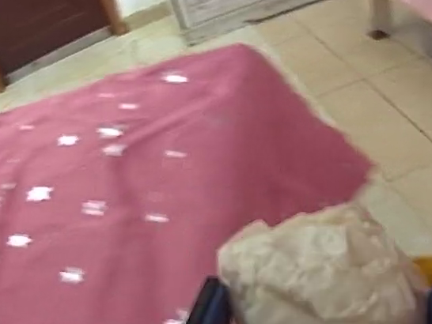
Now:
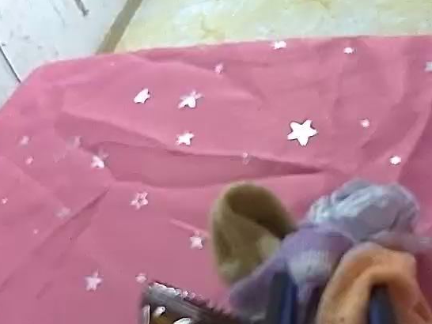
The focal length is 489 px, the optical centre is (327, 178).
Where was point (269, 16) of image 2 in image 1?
hidden
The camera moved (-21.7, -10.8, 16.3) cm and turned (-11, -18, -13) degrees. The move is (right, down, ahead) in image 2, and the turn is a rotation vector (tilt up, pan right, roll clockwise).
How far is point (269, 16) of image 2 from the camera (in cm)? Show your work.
Match in image 1: hidden, so can't triangulate
Estimated depth ≈ 186.3 cm
